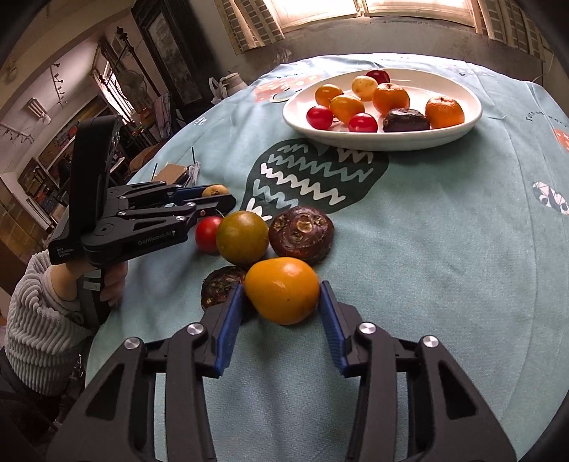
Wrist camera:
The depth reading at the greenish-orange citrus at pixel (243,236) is 6 inches.
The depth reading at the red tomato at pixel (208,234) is 7 inches.
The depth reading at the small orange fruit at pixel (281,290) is 4 inches.
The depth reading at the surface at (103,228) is 5 inches.
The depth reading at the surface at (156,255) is 8 inches.
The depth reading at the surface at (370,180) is 7 inches.
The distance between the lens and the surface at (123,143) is 115 inches.
